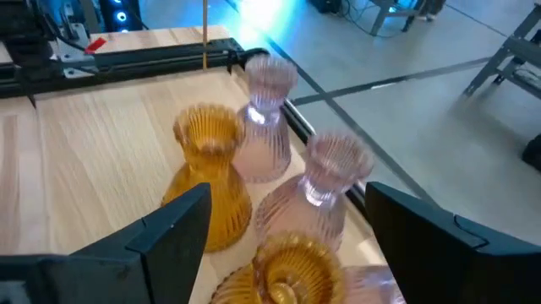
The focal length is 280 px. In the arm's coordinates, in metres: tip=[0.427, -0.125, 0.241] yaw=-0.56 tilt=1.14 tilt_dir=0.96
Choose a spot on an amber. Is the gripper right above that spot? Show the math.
Amber: pixel (207, 127)
Going straight down, the gripper lands at: (265, 286)
Gap right in the image ≈ -0.045 m
Gap up in the image ≈ 0.055 m
Image right, in the arm's axes = (cos(yaw), sin(yaw)) = (cos(-0.56), sin(-0.56)) = (0.847, -0.531)
Image up, in the arm's axes = (-sin(yaw), cos(yaw)) = (0.531, 0.847)
Move = gap right · image right + gap up · image up = -0.045 · (0.847, -0.531) + 0.055 · (0.531, 0.847) = (-0.009, 0.070) m
Target = tip + move = (0.427, -0.125) + (-0.009, 0.070) = (0.418, -0.055) m
Length of the move = √((-0.009)² + 0.070²) = 0.071 m
Lined up (within 0.02 m)? 0.071 ≥ 0.02, so no
